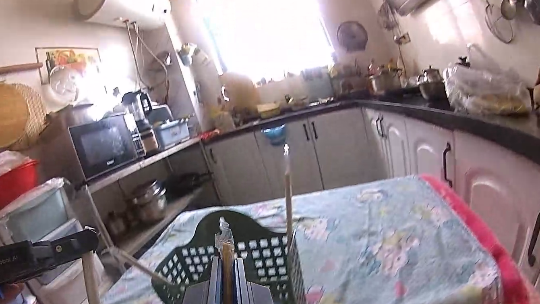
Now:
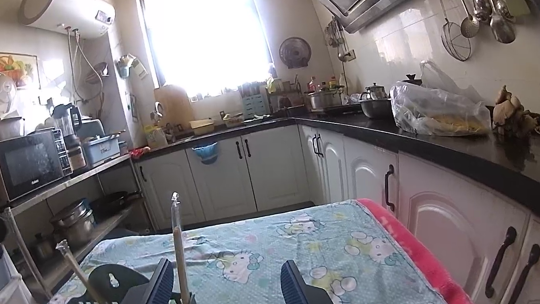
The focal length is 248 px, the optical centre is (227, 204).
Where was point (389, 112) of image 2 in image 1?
[443, 93]
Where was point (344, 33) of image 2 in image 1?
[396, 16]
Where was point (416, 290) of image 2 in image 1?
[469, 249]
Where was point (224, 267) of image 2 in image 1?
[305, 229]
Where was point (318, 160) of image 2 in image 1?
[382, 141]
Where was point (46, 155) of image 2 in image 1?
[120, 137]
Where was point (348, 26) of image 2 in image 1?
[400, 9]
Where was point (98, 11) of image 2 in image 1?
[154, 4]
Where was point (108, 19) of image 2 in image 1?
[165, 11]
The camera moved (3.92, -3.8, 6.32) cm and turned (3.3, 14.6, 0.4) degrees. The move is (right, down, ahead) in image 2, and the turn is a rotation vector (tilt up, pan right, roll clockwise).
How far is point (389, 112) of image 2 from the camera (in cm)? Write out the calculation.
In image 1: (443, 93)
Lens distortion: too large to triangulate
Depth by eye ≈ 65.5 cm
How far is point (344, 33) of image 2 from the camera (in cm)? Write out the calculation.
In image 1: (396, 16)
Lens distortion: too large to triangulate
Depth by eye ≈ 139.7 cm
